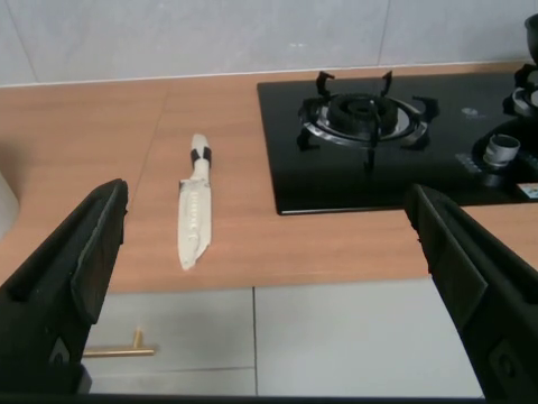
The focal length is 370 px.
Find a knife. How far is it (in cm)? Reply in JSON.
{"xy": [193, 207], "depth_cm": 46.4}
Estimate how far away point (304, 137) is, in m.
0.595
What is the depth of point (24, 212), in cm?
48.3
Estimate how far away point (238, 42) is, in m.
0.827
